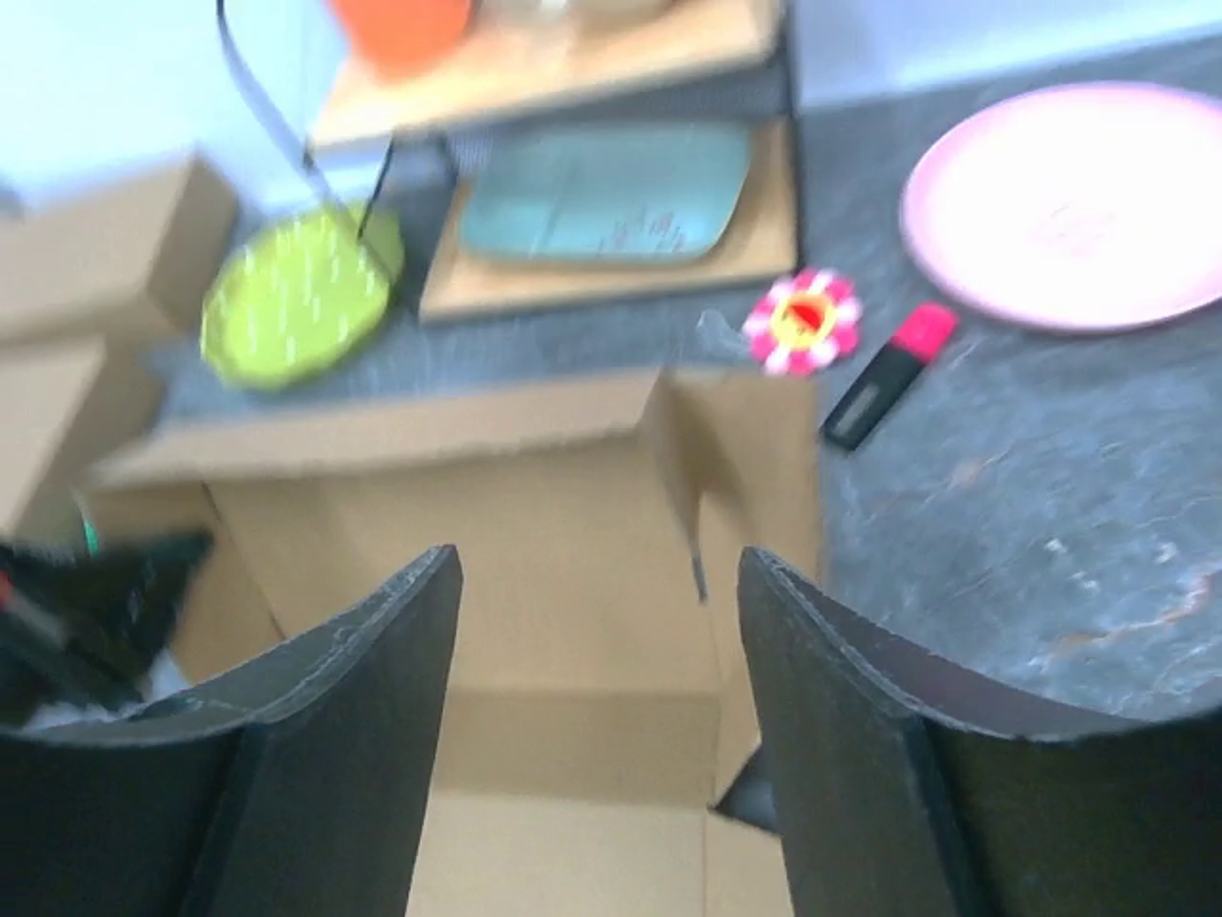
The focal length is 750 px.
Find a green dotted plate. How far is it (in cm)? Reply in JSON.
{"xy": [298, 297], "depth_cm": 63.2}
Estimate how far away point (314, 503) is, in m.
0.373
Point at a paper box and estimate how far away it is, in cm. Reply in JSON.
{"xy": [79, 400], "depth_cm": 56.7}
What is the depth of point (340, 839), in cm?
8.1
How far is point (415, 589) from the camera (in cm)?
11.8
